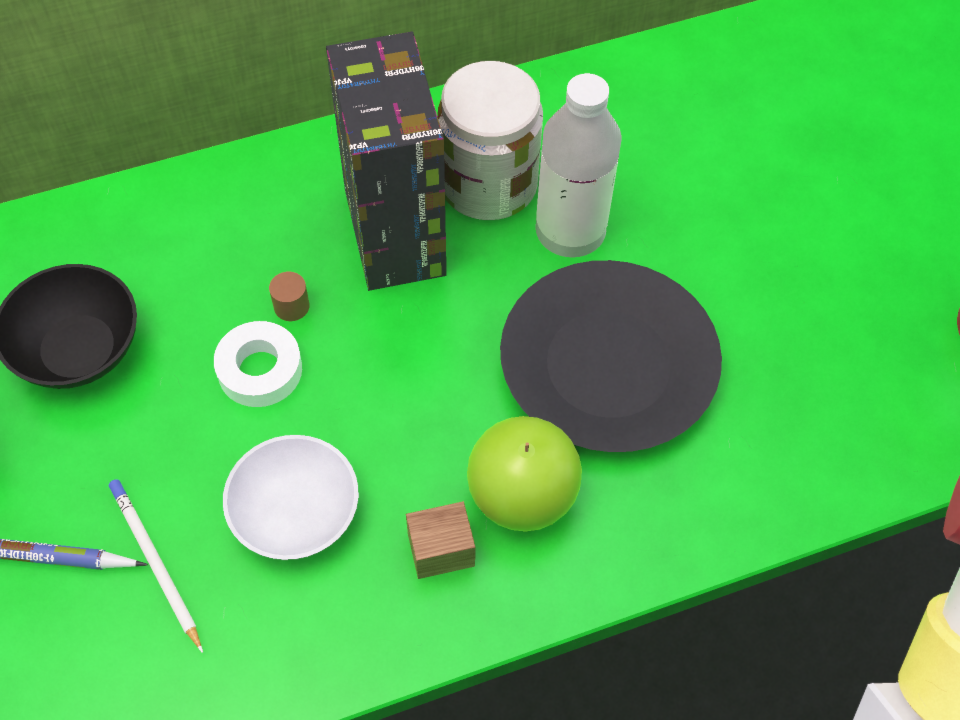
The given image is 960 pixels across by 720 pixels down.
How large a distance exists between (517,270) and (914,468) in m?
0.341

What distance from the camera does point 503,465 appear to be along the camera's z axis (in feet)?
2.846

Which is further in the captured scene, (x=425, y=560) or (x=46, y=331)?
(x=46, y=331)

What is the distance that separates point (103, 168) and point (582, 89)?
64.5cm

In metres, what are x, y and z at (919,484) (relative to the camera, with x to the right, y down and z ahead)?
(0.325, 0.092, 0.942)

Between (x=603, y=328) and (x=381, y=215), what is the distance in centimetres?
19.8

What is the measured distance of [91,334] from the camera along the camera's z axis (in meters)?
0.993

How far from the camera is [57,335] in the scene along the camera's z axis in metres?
0.993

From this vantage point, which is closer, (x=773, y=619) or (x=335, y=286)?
(x=335, y=286)

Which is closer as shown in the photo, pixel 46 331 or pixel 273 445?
pixel 273 445

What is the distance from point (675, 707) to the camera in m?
1.620

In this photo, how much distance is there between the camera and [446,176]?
1030 millimetres

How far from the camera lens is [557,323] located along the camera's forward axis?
3.283 ft

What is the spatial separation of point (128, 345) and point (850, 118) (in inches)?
25.22

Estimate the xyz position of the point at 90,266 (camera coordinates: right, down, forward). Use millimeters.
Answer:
(-300, -72, 983)

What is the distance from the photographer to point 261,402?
3.157ft

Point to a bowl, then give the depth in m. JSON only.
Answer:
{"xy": [66, 326], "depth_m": 0.997}

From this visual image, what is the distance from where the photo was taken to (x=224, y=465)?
94.4cm
